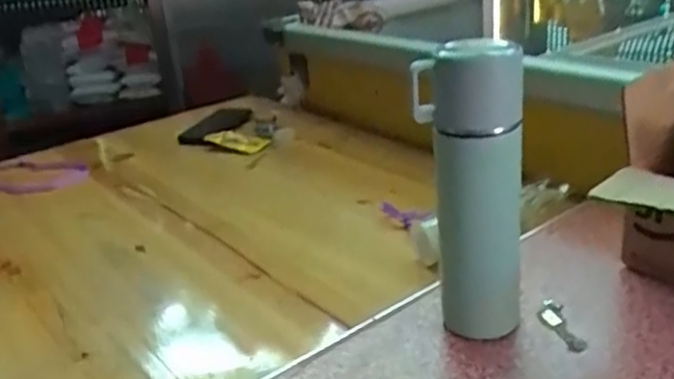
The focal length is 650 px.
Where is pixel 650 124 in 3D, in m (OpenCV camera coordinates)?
(0.276, -0.057, 0.572)

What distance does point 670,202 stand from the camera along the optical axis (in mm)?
481

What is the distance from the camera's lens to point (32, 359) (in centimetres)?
64.0

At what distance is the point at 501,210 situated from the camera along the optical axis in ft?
1.623

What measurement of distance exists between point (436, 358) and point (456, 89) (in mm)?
219

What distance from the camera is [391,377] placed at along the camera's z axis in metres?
0.514

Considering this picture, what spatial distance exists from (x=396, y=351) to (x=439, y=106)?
0.692ft

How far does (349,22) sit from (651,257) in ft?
2.477

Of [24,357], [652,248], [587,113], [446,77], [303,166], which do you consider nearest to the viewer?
[446,77]

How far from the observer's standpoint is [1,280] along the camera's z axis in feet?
2.627

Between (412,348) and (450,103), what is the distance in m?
0.212

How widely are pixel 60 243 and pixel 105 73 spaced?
5.060 ft

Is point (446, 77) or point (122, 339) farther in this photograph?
point (122, 339)

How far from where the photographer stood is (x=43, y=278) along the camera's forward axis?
0.805 metres

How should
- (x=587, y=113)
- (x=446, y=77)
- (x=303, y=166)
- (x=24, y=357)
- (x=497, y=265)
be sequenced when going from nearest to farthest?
(x=446, y=77), (x=497, y=265), (x=24, y=357), (x=587, y=113), (x=303, y=166)

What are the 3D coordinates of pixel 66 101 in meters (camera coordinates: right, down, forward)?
(-1.029, -0.335, 2.471)

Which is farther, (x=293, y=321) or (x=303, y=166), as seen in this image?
(x=303, y=166)

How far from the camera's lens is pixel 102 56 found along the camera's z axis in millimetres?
2295

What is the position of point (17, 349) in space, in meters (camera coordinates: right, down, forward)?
(-0.332, 0.166, 0.674)

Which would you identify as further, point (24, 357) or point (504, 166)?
point (24, 357)

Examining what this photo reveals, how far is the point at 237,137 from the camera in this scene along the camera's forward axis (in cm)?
113.6

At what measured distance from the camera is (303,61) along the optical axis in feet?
3.628

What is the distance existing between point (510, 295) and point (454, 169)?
0.443 ft
